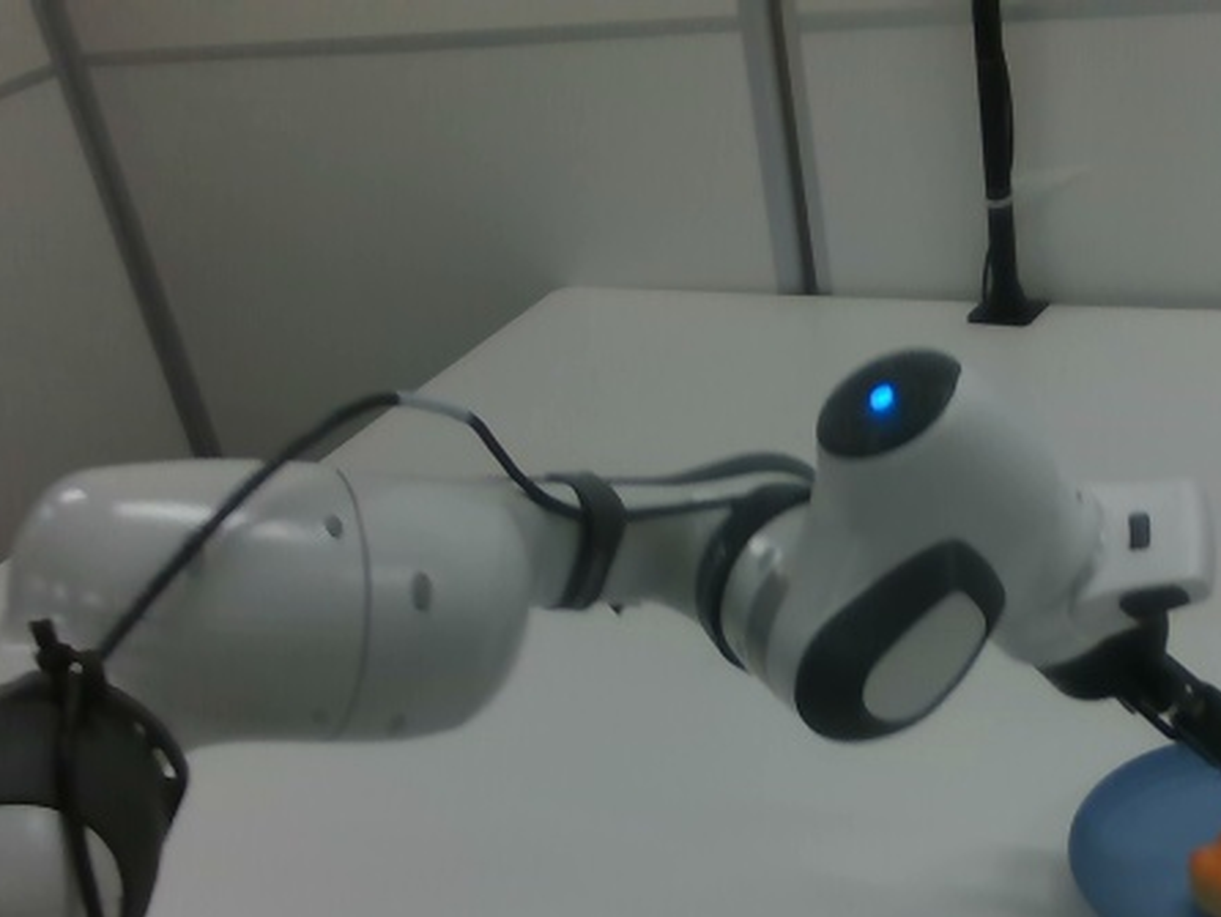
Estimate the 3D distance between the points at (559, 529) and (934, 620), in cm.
17.8
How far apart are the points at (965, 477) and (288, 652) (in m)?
0.305
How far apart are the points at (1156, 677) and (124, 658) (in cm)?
52.4
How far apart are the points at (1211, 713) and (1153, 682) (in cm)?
3.4
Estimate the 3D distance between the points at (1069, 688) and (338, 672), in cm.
41.6
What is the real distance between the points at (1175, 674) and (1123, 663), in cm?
4.0
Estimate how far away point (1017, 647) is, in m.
0.839
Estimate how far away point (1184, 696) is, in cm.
87.5
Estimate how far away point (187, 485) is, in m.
0.601
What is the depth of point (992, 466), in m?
0.745
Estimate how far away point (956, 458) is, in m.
0.734
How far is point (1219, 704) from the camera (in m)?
0.866
